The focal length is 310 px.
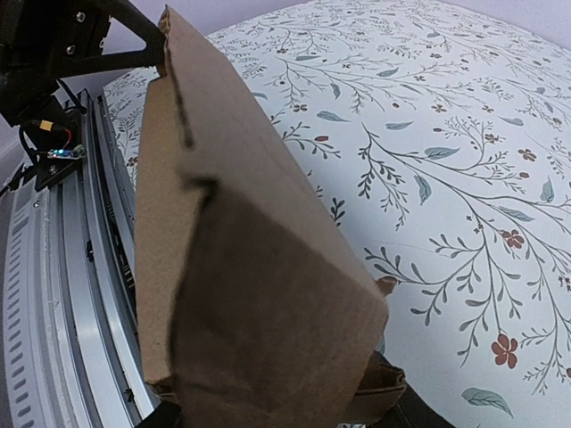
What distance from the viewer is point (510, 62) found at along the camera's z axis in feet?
0.990

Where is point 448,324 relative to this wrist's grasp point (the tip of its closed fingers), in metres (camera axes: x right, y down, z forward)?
(0.083, 0.006, 0.043)

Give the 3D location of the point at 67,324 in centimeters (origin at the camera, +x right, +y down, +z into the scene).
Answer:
(-15.6, 7.9, 16.7)

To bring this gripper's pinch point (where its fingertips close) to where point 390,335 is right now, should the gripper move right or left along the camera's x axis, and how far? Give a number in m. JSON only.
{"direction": "right", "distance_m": 0.051}

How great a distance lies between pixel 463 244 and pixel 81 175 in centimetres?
36.0

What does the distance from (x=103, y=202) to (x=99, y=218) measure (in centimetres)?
2.0

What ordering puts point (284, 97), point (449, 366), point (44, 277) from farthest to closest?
1. point (284, 97)
2. point (44, 277)
3. point (449, 366)

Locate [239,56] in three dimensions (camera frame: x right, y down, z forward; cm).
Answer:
(-6.8, -22.4, 39.6)

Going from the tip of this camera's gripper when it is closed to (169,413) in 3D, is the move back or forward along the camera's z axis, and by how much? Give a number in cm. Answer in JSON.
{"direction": "back", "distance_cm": 3.4}

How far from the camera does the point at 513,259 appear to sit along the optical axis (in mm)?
148

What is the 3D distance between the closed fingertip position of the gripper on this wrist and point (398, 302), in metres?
0.081

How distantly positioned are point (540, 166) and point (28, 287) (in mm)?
443

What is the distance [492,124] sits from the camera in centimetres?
22.7

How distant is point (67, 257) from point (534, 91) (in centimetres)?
50.9

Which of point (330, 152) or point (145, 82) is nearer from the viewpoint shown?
point (330, 152)

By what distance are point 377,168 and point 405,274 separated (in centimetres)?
8.6

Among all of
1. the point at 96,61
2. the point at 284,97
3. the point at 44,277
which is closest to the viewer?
the point at 96,61

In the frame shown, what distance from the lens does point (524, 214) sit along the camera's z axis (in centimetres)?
16.5

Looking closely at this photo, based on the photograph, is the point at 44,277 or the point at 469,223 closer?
the point at 469,223

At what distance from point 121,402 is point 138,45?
0.584 meters

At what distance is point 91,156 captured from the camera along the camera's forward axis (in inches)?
11.77

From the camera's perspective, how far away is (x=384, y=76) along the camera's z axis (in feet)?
0.979

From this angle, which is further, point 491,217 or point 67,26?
point 491,217

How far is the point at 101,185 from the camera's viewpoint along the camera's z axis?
262 millimetres

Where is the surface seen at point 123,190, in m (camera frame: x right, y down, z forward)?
(-0.147, -0.020, 0.248)

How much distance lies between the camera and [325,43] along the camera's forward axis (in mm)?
383

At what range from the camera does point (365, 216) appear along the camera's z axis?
0.617ft
